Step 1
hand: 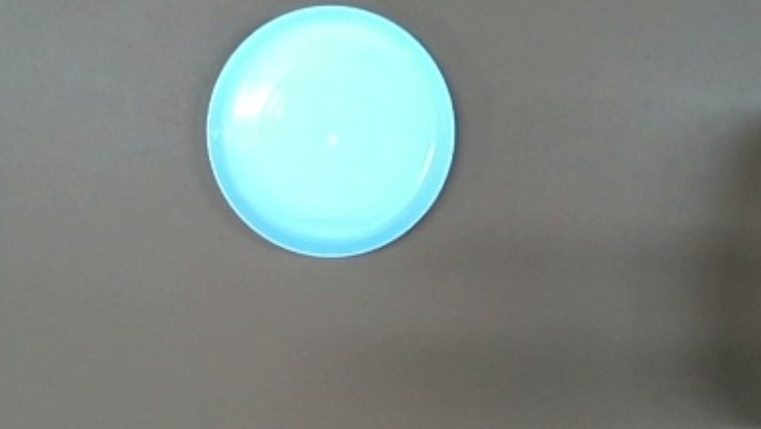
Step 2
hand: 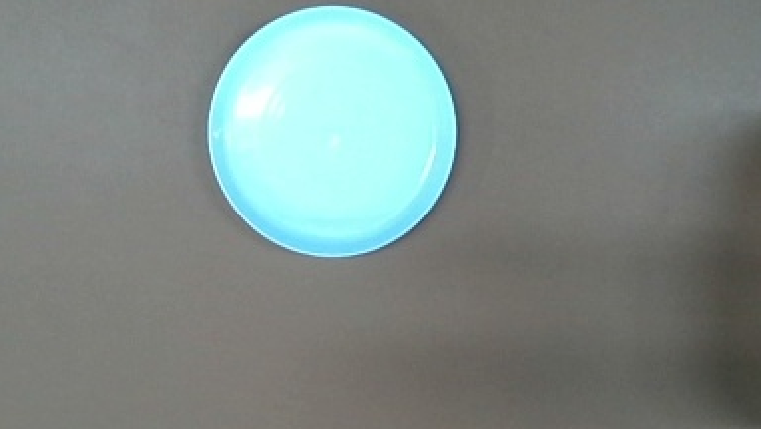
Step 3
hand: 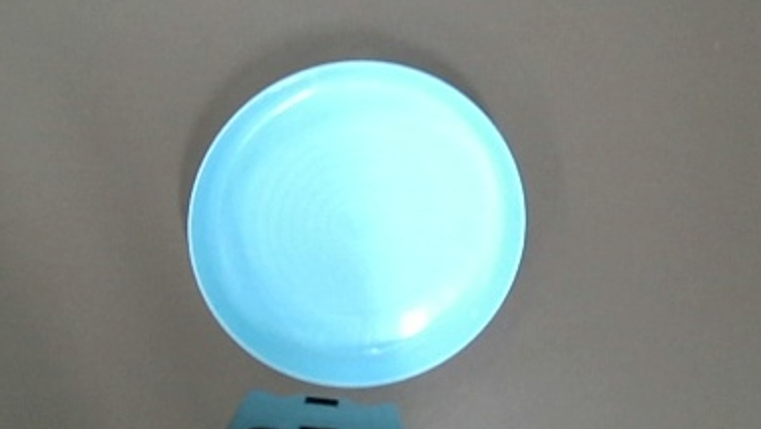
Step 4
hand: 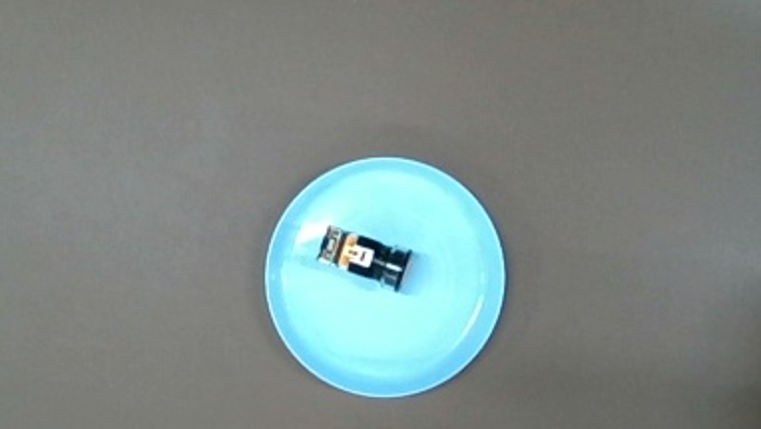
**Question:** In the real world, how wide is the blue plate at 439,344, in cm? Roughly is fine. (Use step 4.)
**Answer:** 19

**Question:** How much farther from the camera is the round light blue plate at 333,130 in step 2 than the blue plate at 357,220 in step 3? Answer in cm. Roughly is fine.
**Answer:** 15

